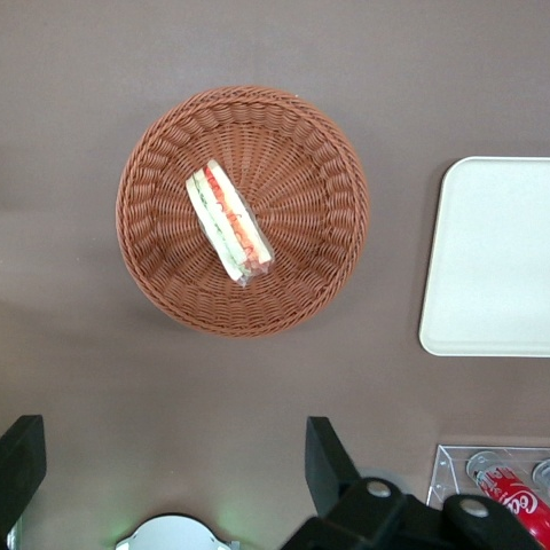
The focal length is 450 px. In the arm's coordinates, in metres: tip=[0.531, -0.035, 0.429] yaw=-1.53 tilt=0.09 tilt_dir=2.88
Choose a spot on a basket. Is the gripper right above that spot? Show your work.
Basket: pixel (289, 159)
Going straight down, the gripper lands at: (208, 240)
Gap right in the image: about 0.098 m
Gap up in the image: about 0.098 m
Image right, in the arm's axes = (cos(yaw), sin(yaw)) = (cos(-1.53), sin(-1.53)) = (0.041, -0.999)
Image up, in the arm's axes = (-sin(yaw), cos(yaw)) = (0.999, 0.041)
Move = gap right * image right + gap up * image up = 0.098 * (0.041, -0.999) + 0.098 * (0.999, 0.041) = (0.102, -0.094) m
Target = tip + move = (0.531, -0.035) + (0.102, -0.094) = (0.633, -0.129) m
Distance to move = sqrt(0.102^2 + (-0.094)^2) = 0.139 m
Lined up (within 0.02 m)? 0.139 >= 0.02, so no
